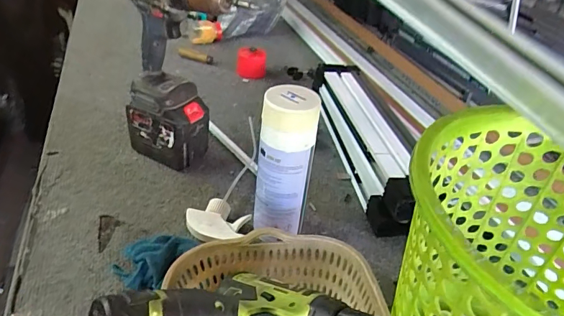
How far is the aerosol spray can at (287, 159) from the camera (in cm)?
50.3
